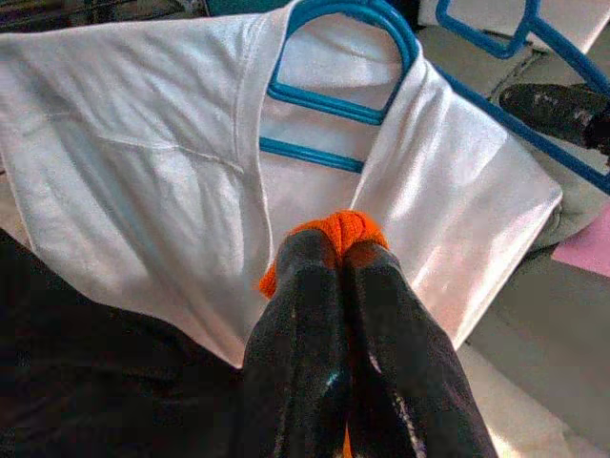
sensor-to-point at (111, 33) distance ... 21.4 cm.
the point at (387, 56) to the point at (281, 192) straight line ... 11.2 cm.
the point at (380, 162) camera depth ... 26.2 cm.
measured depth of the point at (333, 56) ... 22.7 cm.
